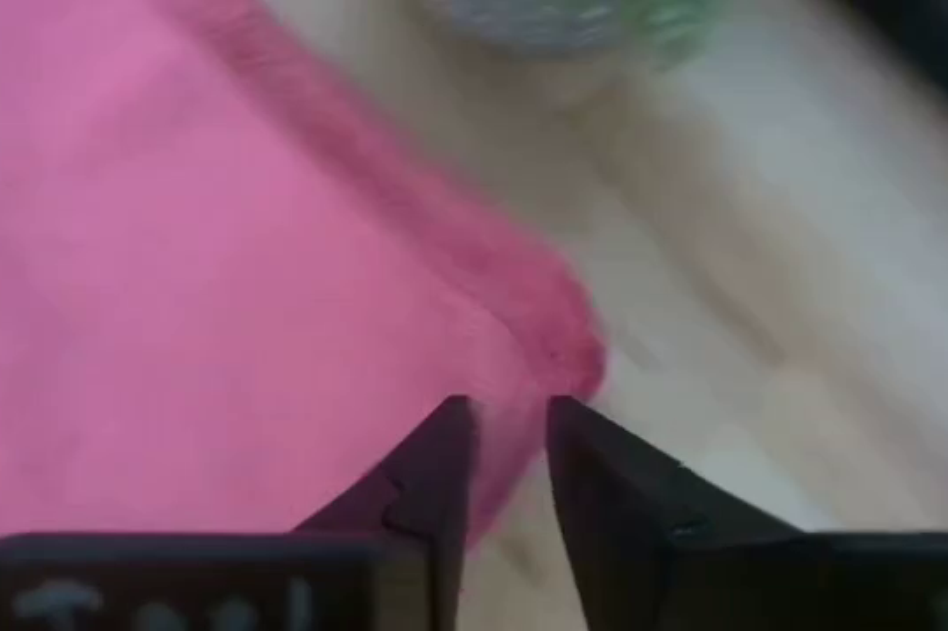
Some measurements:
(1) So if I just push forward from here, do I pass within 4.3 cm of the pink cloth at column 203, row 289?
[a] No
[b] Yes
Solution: a
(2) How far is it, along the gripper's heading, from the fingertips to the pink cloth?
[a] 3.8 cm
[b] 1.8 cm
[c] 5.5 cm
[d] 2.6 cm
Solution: a
